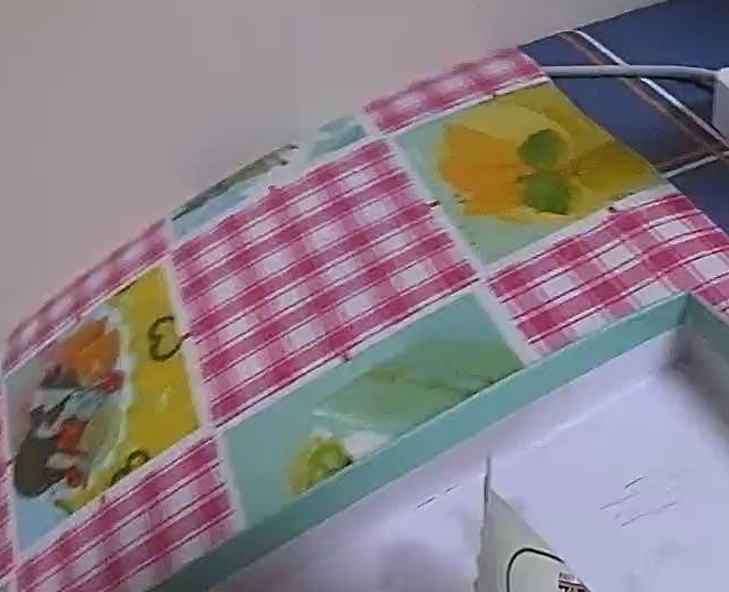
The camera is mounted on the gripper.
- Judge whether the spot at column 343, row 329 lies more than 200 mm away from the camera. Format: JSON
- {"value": true}
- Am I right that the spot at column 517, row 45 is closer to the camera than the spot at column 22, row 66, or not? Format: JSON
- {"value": false}
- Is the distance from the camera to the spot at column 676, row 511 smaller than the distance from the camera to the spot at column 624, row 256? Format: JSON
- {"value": true}
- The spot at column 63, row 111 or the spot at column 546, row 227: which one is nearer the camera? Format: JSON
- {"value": "spot at column 546, row 227"}
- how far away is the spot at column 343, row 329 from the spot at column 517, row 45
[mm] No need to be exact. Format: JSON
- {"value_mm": 228}
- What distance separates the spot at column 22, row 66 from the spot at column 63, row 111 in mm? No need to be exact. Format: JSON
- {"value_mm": 37}
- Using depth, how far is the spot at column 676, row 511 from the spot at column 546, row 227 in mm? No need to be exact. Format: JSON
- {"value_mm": 141}
